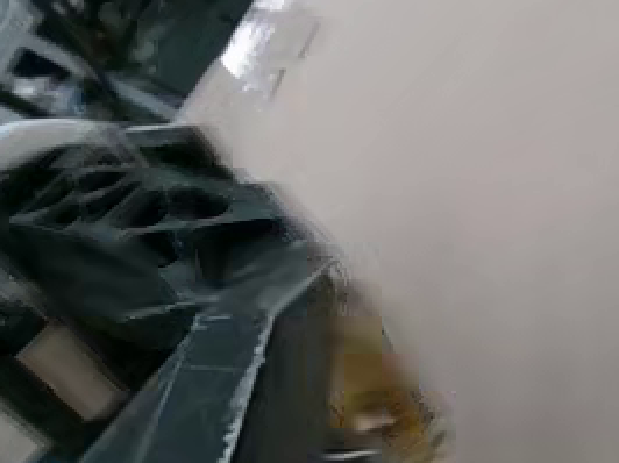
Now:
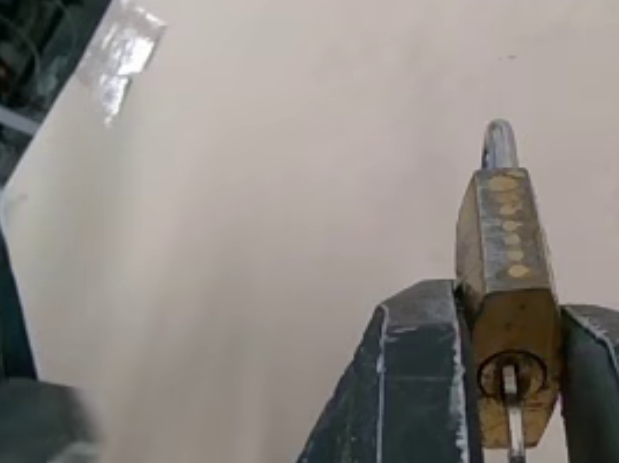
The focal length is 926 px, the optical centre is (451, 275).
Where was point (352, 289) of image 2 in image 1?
[541, 313]
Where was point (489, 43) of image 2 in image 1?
out of view
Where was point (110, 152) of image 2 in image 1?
[258, 140]
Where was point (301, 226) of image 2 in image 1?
[480, 242]
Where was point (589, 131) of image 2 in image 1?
out of view
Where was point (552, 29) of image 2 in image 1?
out of view
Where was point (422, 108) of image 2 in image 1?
out of view
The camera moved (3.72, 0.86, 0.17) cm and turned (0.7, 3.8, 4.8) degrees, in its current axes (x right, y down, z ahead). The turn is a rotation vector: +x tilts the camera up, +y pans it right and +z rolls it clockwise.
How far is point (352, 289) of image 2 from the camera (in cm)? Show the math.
Match in image 1: (541, 313)
Lens distortion: small
Corrected for the turn = (541, 313) rotated by (-0.7, -3.8, -4.8) degrees = (483, 319)
Disparity in x = 483 − 352 = 131 px
Pixels from centre = 483 − 451 = 32 px
Depth = (focal length × move right − pixels from centre × move ahead) / disparity = (926 × 3.72 − 32 × 0.17) / 131 = (3444.72 − 5.44) / 131 = 3439.28 / 131 = 26.3 cm
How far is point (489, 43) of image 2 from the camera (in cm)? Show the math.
Match in image 1: out of view, so can't triangulate
Depth ≈ 25.8 cm
